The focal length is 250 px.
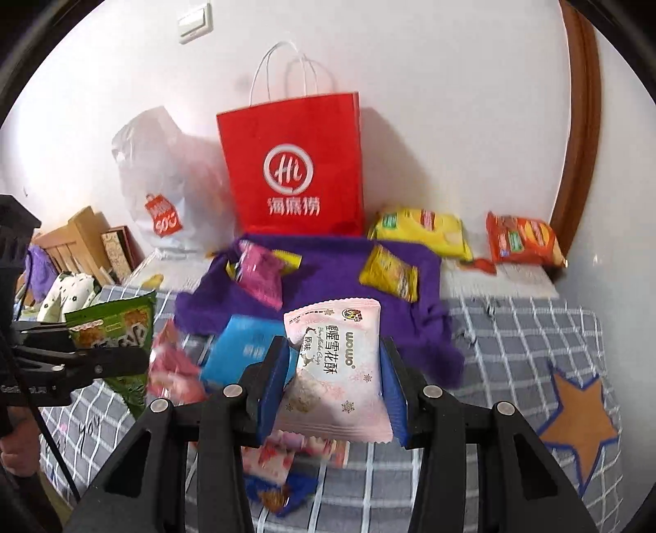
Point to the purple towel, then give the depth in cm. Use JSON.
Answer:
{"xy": [328, 283], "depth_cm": 38.2}

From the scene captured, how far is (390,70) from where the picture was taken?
0.320m

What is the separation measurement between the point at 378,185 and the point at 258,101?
0.296 metres

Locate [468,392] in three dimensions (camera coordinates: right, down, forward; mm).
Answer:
(146, 122, 226)

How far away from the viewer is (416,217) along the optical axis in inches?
17.40

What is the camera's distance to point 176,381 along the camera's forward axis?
0.204 m

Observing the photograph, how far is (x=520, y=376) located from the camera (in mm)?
224

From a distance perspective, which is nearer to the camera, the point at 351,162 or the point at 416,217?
the point at 351,162

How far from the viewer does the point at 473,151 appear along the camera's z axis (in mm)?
387

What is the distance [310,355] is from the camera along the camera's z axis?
0.099m

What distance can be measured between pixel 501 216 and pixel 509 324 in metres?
0.259

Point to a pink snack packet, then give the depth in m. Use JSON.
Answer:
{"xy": [338, 381], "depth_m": 0.093}

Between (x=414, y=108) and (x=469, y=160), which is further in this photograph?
(x=469, y=160)

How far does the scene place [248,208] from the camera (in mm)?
434

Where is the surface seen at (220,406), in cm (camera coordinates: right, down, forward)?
(-3.4, 3.8, 6.3)

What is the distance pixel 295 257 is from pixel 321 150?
0.547 feet

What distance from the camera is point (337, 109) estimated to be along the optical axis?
0.954 ft

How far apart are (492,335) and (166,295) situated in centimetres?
50.5

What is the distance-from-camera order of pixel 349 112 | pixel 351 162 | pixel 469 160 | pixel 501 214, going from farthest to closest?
pixel 501 214 → pixel 469 160 → pixel 351 162 → pixel 349 112
